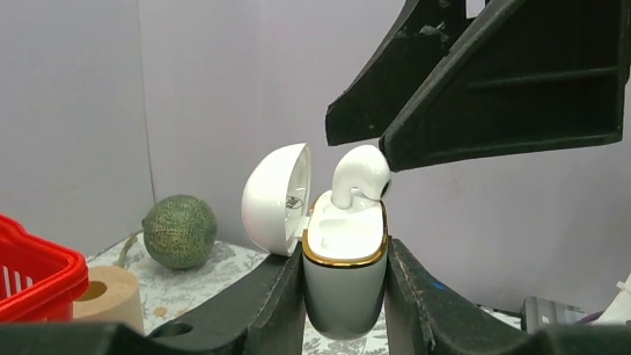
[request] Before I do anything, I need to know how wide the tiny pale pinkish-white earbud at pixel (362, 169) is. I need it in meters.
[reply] 0.02
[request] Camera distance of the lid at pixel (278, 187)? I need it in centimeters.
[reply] 11
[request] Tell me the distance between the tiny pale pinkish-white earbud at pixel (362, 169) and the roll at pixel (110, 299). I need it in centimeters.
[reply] 49
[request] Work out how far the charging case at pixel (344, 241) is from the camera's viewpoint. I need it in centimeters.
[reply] 12
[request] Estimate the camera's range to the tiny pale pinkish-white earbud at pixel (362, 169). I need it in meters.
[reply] 0.14
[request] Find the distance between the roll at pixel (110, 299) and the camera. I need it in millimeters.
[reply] 519
